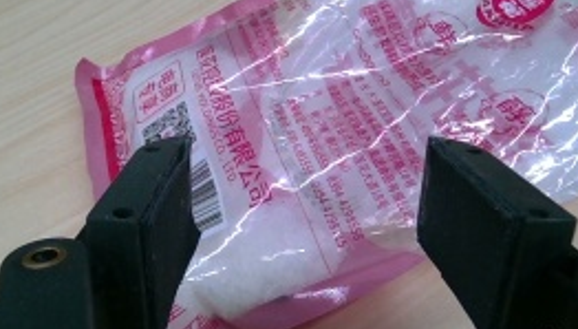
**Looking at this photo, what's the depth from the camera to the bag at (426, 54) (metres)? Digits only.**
0.174

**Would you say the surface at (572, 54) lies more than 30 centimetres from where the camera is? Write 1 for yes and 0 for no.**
0

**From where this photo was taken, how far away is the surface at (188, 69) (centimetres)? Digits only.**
19.0

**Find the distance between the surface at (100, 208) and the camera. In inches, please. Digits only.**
3.0

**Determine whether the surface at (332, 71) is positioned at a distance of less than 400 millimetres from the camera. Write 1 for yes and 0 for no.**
1

